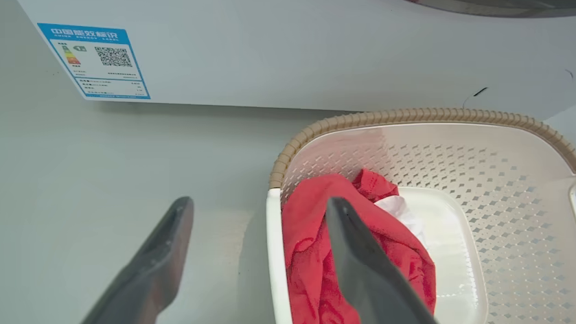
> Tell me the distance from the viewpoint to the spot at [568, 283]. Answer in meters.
0.307
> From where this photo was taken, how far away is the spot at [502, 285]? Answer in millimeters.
356
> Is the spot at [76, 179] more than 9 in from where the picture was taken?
yes
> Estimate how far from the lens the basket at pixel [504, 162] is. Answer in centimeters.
34.7
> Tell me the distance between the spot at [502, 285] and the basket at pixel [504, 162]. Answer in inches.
5.1
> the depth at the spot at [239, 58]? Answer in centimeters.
31.3
